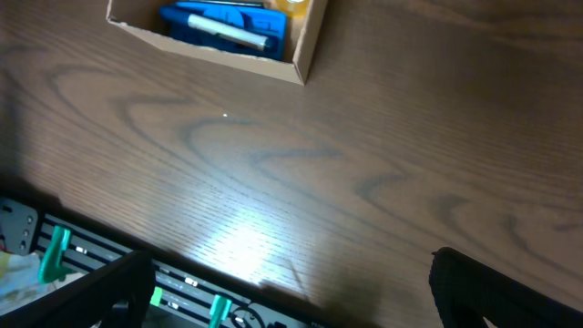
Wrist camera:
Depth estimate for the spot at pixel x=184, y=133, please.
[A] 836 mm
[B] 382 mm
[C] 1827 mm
[B] 382 mm
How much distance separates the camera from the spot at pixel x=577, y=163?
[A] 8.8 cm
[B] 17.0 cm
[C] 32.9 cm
[C] 32.9 cm
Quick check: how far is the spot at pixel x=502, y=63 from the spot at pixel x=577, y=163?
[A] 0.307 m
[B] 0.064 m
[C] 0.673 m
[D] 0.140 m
[D] 0.140 m
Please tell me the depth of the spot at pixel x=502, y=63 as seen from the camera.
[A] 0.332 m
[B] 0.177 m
[A] 0.332 m
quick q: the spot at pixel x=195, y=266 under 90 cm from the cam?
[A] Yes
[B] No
[A] Yes
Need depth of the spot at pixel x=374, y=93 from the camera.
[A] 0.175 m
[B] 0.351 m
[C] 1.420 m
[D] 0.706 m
[B] 0.351 m
